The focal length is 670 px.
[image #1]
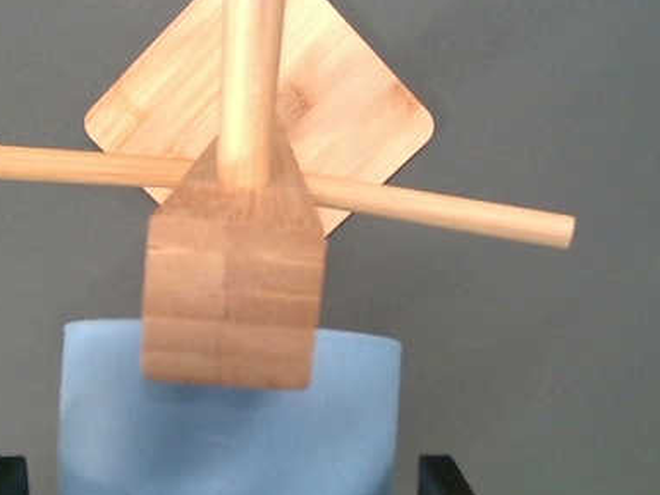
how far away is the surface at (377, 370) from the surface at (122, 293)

Somewhere around 0.336 meters.

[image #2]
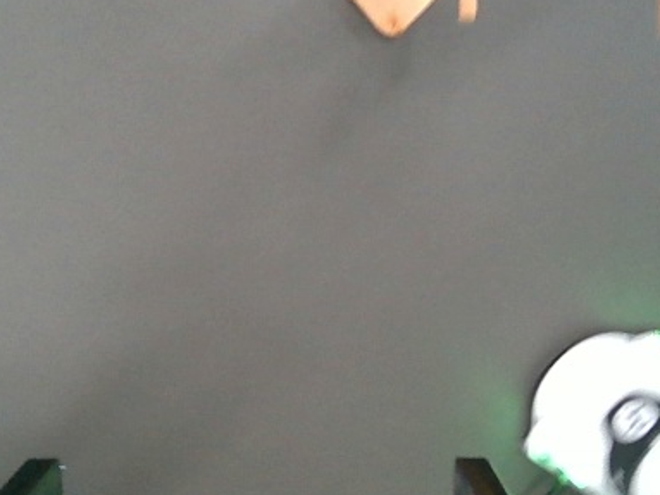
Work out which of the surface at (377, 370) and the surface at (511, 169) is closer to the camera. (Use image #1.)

The surface at (377, 370) is closer.

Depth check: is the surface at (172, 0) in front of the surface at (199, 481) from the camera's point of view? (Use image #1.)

no

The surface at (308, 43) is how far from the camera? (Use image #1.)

0.407 meters, roughly.

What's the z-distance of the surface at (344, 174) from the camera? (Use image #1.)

The surface at (344, 174) sits about 0.430 meters away.

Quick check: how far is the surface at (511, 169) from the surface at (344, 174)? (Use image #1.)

About 0.109 meters, straight-line.

